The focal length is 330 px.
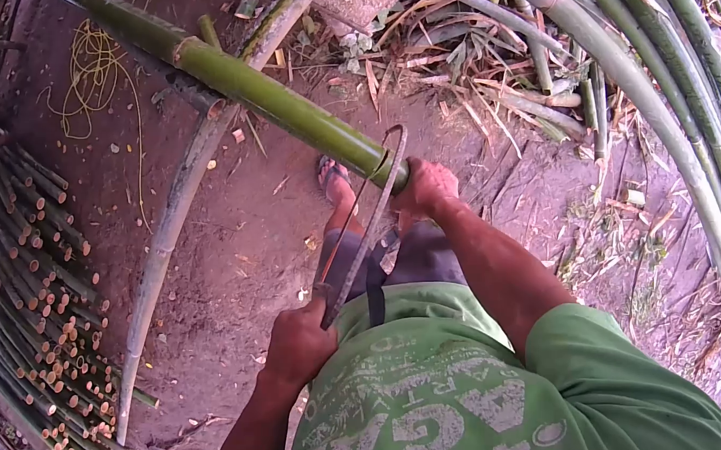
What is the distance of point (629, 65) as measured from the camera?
375 millimetres

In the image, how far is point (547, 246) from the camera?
122.6 cm

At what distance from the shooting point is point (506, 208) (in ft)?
3.846

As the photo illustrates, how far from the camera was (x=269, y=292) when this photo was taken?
130.3 cm

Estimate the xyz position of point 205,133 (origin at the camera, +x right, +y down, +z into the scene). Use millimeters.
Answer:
(-276, -159, 521)

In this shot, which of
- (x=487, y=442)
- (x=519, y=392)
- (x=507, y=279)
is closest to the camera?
(x=487, y=442)

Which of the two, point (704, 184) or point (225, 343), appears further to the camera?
point (225, 343)

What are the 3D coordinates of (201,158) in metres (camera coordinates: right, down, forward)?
(-0.295, -0.122, 0.553)

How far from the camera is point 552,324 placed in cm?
24.3

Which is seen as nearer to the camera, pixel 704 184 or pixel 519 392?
pixel 519 392

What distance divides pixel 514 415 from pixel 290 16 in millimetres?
571

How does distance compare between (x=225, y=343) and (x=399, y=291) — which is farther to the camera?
(x=225, y=343)

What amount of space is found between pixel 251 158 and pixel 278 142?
12.2cm

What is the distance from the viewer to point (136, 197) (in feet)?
3.912

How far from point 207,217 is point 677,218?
88.67 inches

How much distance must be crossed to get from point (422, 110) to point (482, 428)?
1.039 meters

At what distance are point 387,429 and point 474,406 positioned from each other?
0.063 meters

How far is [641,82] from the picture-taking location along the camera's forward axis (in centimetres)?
38.6

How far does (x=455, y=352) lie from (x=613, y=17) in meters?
0.621

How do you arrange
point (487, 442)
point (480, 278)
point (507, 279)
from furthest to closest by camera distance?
1. point (480, 278)
2. point (507, 279)
3. point (487, 442)

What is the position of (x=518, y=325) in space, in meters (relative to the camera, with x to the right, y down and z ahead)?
(0.162, 0.104, 0.302)

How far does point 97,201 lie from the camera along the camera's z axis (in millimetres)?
1220

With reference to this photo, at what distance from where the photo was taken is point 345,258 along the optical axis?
1.012 meters
